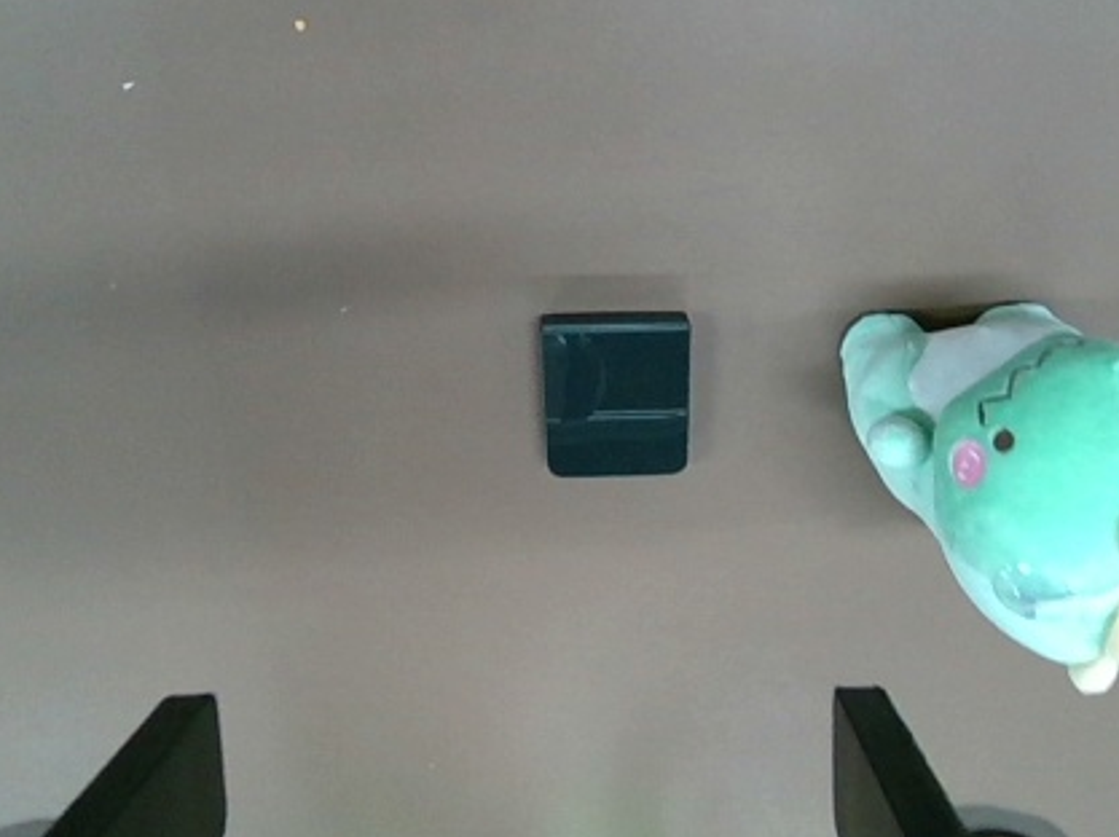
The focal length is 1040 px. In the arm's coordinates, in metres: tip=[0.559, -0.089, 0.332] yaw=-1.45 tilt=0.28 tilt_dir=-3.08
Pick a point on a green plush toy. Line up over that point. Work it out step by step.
Green plush toy: at (1061, 492)
Spot straight below the gripper: (576, 177)
Offset right in the picture: about 0.166 m
Offset up in the picture: about -0.068 m
Picture right, in the arm's axes = (cos(yaw), sin(yaw)) = (cos(-1.45), sin(-1.45)) = (0.121, -0.993)
Picture up, in the arm's axes = (-sin(yaw), cos(yaw)) = (0.993, 0.121)
Move = offset right * picture right + offset up * picture up = 0.166 * (0.121, -0.993) + (-0.068) * (0.993, 0.121) = (-0.047, -0.173) m
Target = tip + move = (0.559, -0.089) + (-0.047, -0.173) = (0.512, -0.262) m
Length of the move = sqrt((-0.047)^2 + (-0.173)^2) = 0.179 m
Lined up before the move (within 0.02 m)? 0.179 >= 0.02, so no
